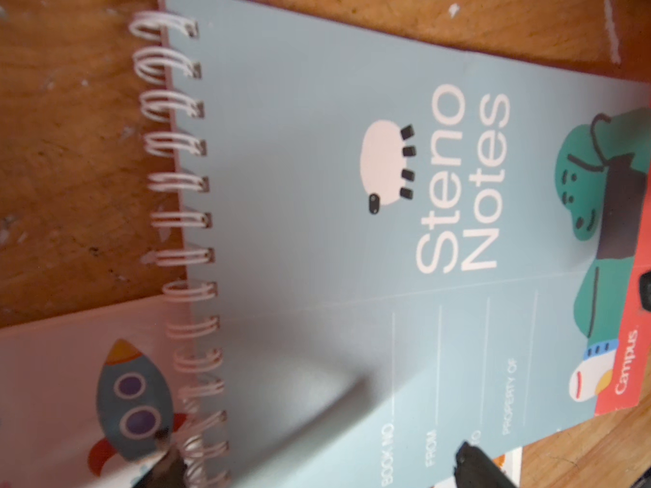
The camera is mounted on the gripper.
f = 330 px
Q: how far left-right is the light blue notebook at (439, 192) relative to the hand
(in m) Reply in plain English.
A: Lining my fingers up with the light blue notebook takes a sideways move of 0.044 meters right.
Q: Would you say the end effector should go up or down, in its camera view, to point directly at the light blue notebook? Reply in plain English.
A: To line up on the light blue notebook, the camera view shows the gripper should go up.
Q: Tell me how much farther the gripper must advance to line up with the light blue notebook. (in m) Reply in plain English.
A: The along-axis distance from the fingertips to the light blue notebook works out to 0.052 meters.
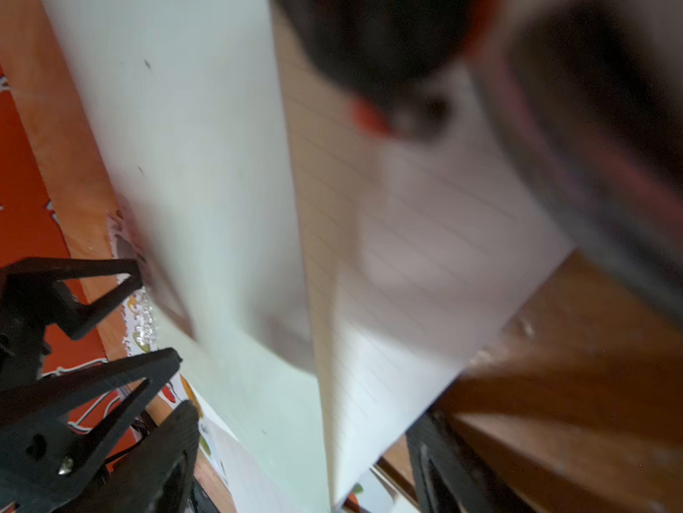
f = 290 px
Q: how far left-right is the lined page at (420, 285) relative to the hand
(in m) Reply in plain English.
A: Lining my fingers up with the lined page at (420, 285) takes a sideways move of 0.033 meters right.
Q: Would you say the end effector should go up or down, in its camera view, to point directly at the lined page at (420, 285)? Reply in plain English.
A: To line up on the lined page at (420, 285), the camera view shows the gripper should go up.
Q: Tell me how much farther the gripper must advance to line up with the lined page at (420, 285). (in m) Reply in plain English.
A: The along-axis distance from the fingertips to the lined page at (420, 285) works out to 0.007 meters.
